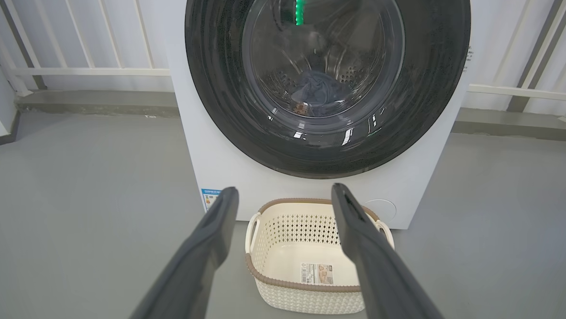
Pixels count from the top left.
Prompt: I need the actual distance from the basket located at column 296, row 232 to the spot at column 460, row 282, not the on-screen one.
[A] 0.393 m [B] 0.266 m [C] 0.181 m [D] 0.579 m
Response: [A] 0.393 m

Prompt: Not the pixel distance, the real one: how far is the clothes located at column 316, row 92 from the spot at column 436, row 222?
[A] 1.983 m [B] 0.279 m [C] 1.031 m [D] 0.536 m
Response: [D] 0.536 m

Prompt: From this vantage point, how far off is the basket located at column 296, row 232?
[A] 1.778 m [B] 0.606 m [C] 1.038 m [D] 0.354 m
Response: [B] 0.606 m

